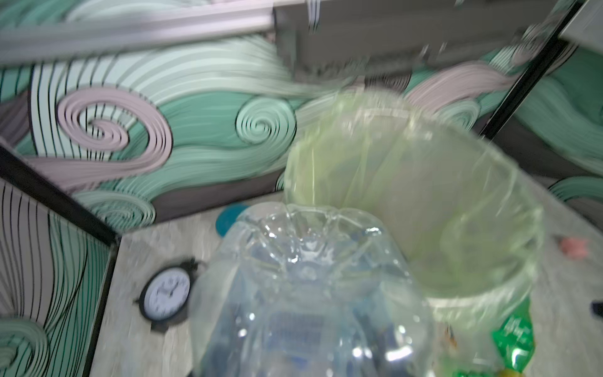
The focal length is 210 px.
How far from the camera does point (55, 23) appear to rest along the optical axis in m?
0.271

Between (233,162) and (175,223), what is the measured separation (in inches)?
8.37

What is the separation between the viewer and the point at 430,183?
332 millimetres

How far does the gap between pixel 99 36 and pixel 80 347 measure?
0.536 meters

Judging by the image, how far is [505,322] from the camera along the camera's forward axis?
1.154ft

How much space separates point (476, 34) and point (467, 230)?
25.7cm

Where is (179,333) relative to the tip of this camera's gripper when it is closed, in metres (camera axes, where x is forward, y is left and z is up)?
(0.313, 0.226, -0.200)

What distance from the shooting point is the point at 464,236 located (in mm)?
245

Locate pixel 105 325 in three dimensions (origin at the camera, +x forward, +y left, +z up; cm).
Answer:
(41.8, 38.1, -24.4)

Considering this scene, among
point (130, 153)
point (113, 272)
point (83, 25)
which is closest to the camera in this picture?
point (83, 25)

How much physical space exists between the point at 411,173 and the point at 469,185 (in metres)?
0.089

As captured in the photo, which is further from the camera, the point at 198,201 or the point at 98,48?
the point at 198,201

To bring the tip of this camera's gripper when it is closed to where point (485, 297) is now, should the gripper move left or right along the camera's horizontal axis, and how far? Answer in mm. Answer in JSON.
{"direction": "right", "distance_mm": 148}

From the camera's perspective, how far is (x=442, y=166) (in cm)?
30.6

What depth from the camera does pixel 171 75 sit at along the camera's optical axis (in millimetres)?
361

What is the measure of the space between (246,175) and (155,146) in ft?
0.686

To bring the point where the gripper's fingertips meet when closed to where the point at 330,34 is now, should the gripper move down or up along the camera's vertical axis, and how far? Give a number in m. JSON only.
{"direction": "up", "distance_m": 0.220}

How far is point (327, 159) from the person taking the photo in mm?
330

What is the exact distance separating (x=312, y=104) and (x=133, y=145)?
381 mm

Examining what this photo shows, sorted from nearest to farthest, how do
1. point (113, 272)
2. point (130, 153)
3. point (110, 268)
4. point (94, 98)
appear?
point (94, 98)
point (130, 153)
point (113, 272)
point (110, 268)

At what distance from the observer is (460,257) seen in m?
0.239

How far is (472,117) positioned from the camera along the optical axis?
2.212ft

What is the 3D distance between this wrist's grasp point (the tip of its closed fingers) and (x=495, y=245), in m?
0.223

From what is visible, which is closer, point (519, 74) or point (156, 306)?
point (156, 306)

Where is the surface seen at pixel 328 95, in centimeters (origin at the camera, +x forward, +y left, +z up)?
(48.0, -7.0, 20.6)

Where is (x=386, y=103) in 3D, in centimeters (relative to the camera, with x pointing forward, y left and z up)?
(31.7, -13.3, 12.6)
